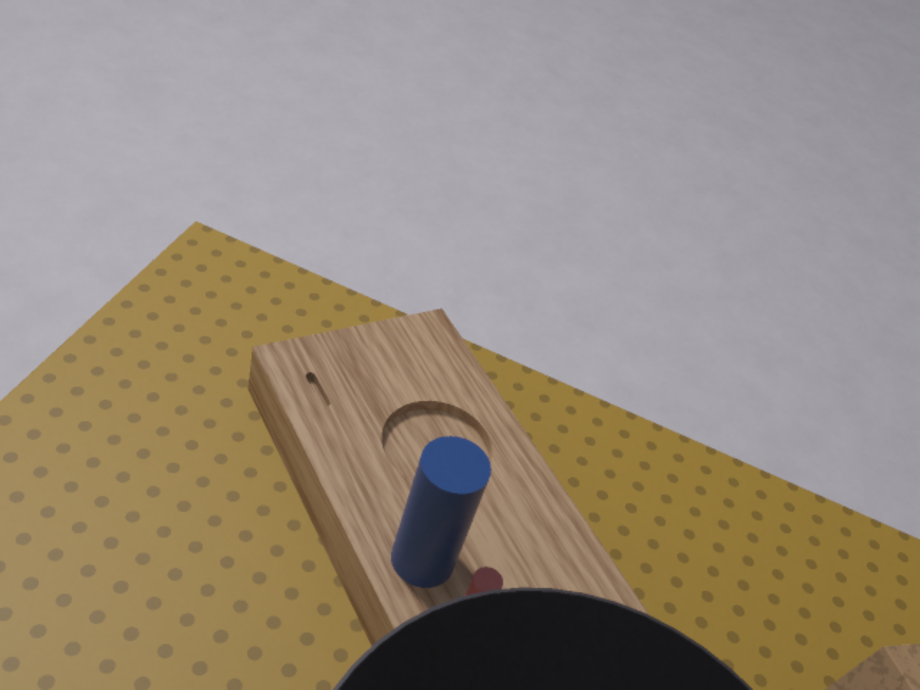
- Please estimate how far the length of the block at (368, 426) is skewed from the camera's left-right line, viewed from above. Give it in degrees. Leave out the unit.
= 62
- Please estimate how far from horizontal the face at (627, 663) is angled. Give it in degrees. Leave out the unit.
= 88
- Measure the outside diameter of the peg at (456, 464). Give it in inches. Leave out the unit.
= 1.1
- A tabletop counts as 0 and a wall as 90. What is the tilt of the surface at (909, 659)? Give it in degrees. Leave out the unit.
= 18
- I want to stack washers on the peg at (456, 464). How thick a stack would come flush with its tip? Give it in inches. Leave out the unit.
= 2.6
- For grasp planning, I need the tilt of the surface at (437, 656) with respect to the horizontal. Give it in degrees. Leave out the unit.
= 87
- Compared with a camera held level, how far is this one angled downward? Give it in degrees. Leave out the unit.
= 43
